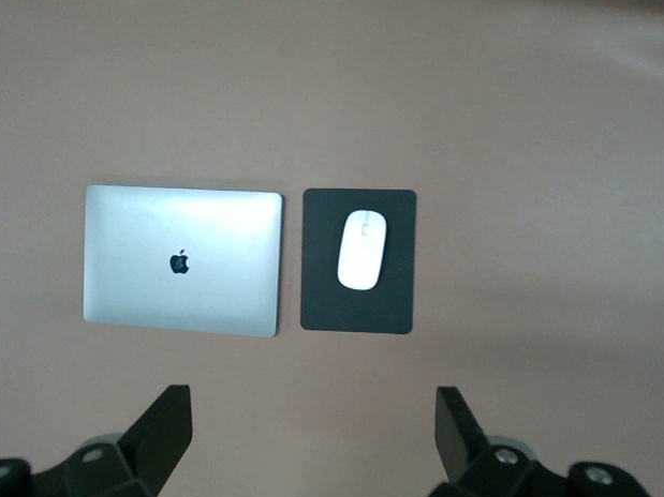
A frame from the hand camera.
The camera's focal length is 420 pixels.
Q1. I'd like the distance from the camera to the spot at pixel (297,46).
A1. Its depth is about 23.7 in.

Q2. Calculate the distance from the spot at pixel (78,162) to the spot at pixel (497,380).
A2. The distance is about 27.8 in.

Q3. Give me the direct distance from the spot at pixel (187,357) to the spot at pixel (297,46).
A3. 19.3 in or so.

